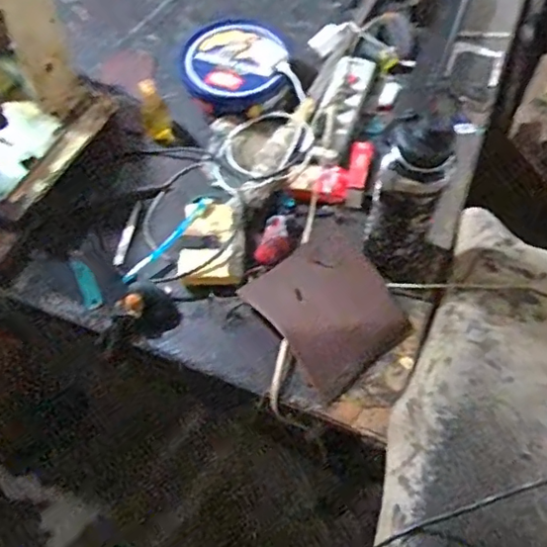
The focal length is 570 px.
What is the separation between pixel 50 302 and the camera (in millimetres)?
855

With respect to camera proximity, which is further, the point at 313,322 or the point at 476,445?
the point at 313,322

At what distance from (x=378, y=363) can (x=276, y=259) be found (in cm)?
21.7

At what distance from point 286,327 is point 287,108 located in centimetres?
39.9

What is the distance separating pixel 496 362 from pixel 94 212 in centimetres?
64.2

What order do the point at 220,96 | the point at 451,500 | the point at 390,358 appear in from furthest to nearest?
the point at 220,96 > the point at 390,358 > the point at 451,500

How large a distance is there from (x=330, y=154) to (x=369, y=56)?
24.8 centimetres

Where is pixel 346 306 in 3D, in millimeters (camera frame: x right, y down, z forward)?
(106, 47, 819)

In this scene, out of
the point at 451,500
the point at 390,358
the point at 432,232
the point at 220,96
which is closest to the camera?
the point at 451,500

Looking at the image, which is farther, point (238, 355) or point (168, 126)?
point (168, 126)

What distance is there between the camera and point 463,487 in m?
0.665

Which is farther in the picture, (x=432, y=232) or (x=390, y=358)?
(x=432, y=232)

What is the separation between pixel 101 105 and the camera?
100.2 centimetres

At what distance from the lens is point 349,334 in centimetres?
80.5

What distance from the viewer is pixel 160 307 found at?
2.749 feet

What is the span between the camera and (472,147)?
96.7 centimetres

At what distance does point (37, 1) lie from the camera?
876 millimetres

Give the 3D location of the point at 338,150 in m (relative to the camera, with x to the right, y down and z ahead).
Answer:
(0.108, -0.204, 0.944)

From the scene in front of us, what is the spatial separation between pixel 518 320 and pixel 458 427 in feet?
0.578

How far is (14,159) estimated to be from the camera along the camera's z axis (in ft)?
3.050

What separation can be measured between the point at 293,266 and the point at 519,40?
1767 mm

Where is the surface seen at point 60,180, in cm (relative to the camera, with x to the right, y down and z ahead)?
(-34.9, -15.3, 93.3)

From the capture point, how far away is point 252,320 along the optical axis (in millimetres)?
821
